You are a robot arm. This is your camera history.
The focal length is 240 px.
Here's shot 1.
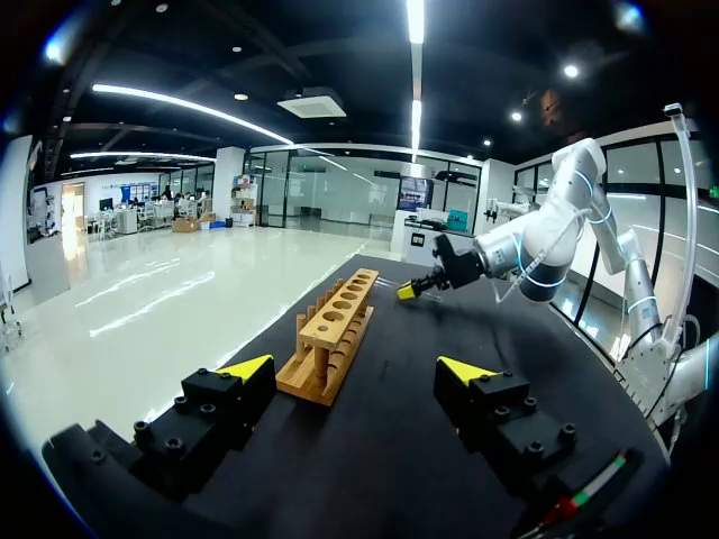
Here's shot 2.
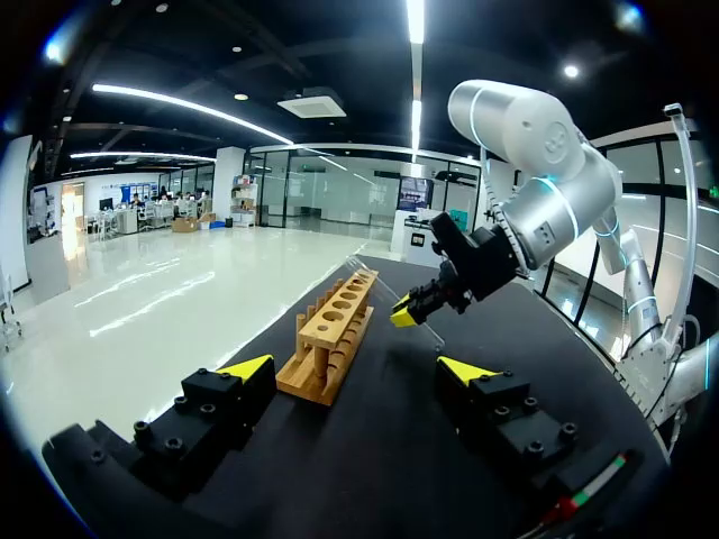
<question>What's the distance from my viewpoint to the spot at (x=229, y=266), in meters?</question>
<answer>About 3.20 m from the camera.</answer>
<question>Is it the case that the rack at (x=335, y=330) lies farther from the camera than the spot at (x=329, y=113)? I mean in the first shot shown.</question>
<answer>Nope.</answer>
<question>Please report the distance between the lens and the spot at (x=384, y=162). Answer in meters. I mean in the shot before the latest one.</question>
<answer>Its depth is about 5.41 m.</answer>
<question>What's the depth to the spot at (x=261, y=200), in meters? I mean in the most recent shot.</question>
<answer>The spot at (x=261, y=200) sits about 5.99 m away.</answer>
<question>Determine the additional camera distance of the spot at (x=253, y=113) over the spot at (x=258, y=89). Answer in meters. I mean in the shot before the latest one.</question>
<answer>Looks like 0.89 m.</answer>
